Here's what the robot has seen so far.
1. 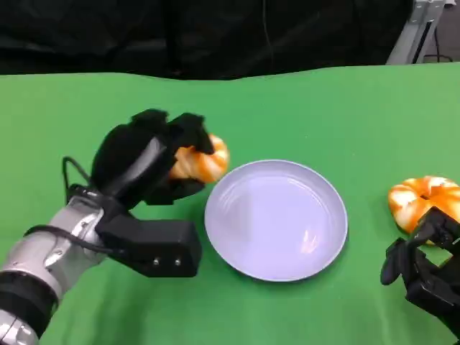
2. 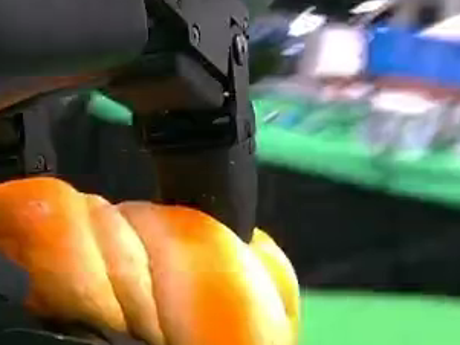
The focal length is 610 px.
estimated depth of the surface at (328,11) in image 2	199.4 inches.
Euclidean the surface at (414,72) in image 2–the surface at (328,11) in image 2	169.9 inches.
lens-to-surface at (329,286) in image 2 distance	34.3 inches.
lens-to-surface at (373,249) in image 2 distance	34.2 inches.
